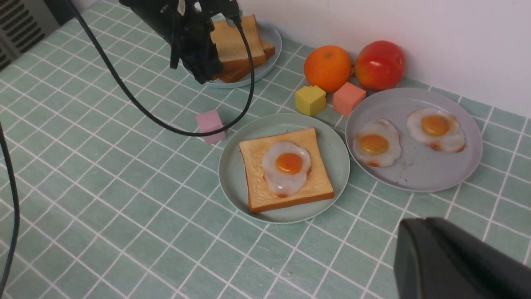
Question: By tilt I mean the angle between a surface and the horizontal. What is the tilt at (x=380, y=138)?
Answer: about 7°

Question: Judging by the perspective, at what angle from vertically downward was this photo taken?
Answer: about 38°

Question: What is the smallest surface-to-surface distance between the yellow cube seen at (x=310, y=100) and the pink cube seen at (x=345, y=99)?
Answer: about 13 mm

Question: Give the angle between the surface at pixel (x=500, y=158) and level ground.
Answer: about 0°

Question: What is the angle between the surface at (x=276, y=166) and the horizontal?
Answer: about 1°

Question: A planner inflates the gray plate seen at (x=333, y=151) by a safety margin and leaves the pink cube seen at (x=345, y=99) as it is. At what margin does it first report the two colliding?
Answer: about 39 mm

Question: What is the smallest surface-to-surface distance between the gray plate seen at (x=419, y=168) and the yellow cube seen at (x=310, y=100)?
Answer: about 47 mm

